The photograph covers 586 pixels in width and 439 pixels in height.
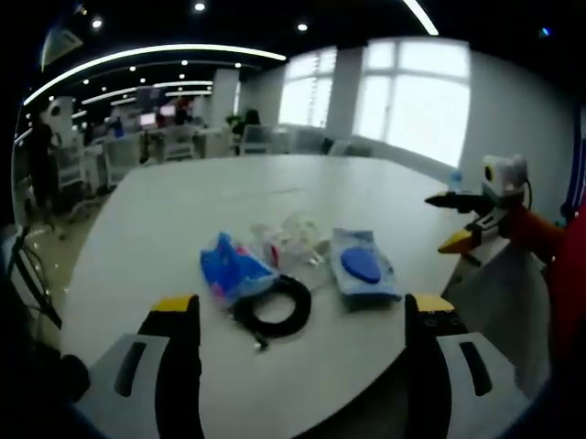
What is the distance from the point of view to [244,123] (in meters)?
2.784

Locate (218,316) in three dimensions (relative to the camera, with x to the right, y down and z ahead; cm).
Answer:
(-11.4, 14.0, 22.5)

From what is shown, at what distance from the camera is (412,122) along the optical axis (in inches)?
82.55

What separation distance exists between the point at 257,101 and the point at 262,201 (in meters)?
5.905

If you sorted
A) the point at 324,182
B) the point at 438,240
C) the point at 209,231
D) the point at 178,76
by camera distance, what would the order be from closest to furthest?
the point at 209,231 → the point at 438,240 → the point at 324,182 → the point at 178,76

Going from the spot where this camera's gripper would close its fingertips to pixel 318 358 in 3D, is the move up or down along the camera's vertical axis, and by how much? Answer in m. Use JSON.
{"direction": "down", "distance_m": 0.126}

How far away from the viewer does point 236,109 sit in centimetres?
514.3

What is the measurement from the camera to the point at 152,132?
224.2 centimetres

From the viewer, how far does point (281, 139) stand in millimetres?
3066

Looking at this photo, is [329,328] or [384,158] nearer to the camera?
[329,328]

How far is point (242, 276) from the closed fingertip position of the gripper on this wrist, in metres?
0.142

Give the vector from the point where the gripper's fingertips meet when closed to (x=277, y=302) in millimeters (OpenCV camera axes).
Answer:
(-32, 79, 144)

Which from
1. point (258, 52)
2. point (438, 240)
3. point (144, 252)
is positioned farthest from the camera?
point (258, 52)

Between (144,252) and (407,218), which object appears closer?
(144,252)

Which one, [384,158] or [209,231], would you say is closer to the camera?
[209,231]

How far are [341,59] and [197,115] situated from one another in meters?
4.286

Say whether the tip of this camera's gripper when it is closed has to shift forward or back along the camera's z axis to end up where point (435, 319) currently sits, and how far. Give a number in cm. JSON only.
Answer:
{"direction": "back", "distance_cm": 5.6}

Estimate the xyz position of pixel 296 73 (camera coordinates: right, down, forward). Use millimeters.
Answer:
(-110, -3345, 3700)

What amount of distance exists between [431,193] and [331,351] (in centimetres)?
118.6

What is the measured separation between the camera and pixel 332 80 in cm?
295.9

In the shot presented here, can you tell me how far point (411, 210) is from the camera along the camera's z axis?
27.16 inches

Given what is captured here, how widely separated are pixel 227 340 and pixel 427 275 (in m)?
0.400

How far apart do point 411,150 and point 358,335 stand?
2.670 meters

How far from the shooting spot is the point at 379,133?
2.575 metres

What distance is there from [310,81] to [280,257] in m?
4.254

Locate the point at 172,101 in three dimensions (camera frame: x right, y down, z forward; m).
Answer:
(-3.565, -3.178, 3.821)

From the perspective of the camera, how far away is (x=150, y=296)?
8.48 inches
